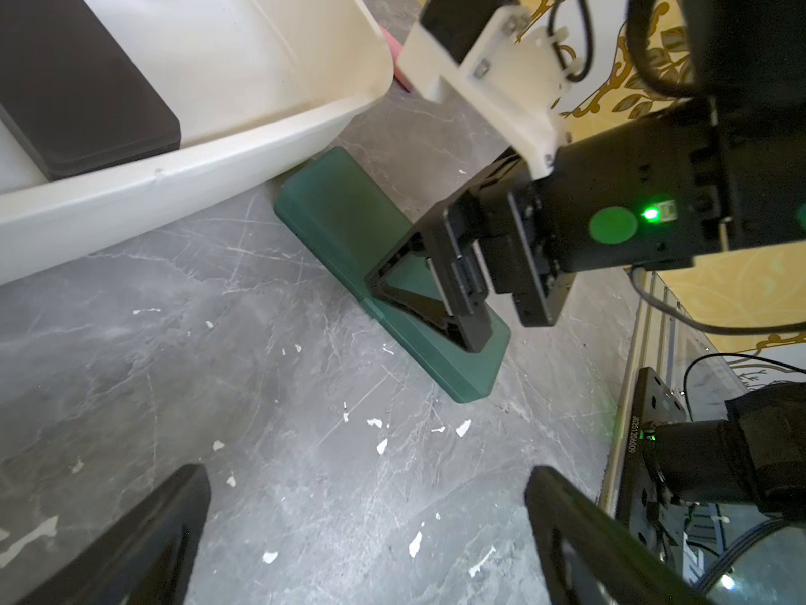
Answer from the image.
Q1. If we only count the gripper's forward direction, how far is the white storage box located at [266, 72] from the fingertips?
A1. ~0.265 meters

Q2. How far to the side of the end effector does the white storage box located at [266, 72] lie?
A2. Left by 0.079 meters

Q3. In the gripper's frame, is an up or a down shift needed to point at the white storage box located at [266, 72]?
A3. Up

